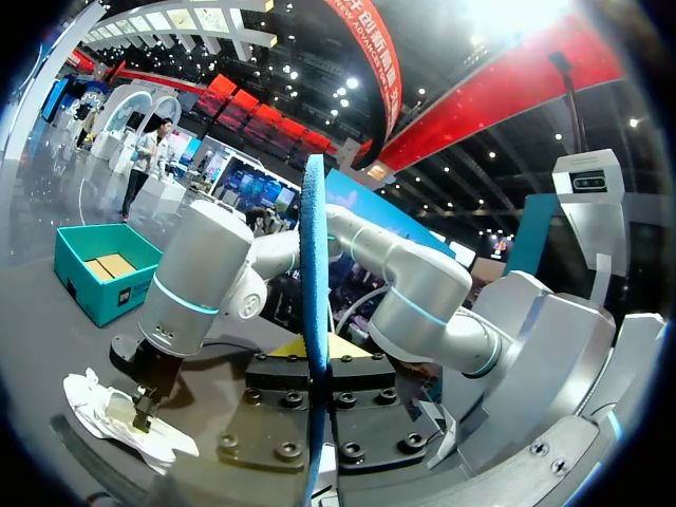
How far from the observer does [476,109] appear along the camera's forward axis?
2762 mm

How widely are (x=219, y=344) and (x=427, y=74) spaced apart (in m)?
5.734

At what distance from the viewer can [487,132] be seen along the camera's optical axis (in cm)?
405.3

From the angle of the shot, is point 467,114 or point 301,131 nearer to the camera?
point 467,114

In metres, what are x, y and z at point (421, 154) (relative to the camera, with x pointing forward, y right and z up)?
(5.170, 2.464, 2.561)

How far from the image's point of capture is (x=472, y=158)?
5.362 metres

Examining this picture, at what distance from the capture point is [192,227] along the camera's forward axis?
0.680 ft

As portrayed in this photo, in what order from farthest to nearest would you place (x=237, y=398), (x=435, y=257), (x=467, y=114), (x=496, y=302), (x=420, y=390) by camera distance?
(x=467, y=114) > (x=420, y=390) > (x=237, y=398) > (x=496, y=302) > (x=435, y=257)

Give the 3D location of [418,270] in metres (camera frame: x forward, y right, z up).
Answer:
(0.321, 0.137, -0.030)

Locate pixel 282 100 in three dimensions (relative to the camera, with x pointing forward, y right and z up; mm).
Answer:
(6598, -1661, 5408)

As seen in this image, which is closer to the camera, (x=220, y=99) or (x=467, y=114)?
(x=467, y=114)

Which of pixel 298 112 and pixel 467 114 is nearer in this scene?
pixel 467 114

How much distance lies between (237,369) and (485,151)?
23.081 ft

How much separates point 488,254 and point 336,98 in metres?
7.087

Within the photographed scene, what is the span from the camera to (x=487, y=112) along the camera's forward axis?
8.665 ft

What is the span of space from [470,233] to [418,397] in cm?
701.7

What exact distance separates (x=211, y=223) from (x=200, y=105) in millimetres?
9184

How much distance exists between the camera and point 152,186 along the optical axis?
367.4cm

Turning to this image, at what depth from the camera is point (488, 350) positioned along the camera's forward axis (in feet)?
1.066

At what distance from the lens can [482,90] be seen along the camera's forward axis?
91.24 inches

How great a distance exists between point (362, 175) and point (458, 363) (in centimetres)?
751.1

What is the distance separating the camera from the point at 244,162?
6.899 metres

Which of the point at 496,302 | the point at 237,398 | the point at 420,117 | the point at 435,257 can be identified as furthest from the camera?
the point at 420,117
